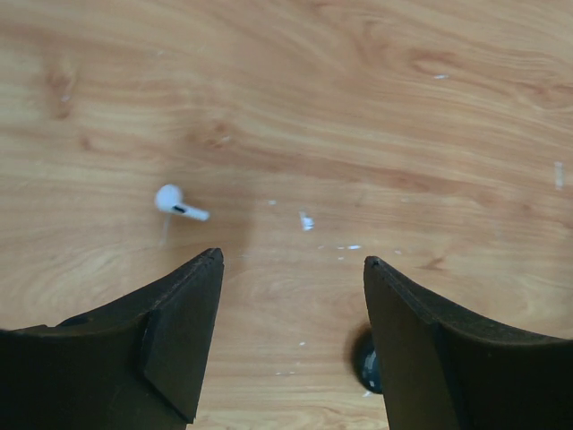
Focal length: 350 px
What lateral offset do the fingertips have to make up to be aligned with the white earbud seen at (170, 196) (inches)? 2.9 inches left
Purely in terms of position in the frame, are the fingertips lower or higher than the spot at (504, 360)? higher
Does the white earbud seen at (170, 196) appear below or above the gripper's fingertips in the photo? above
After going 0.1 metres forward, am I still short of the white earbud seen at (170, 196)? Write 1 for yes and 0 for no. 0
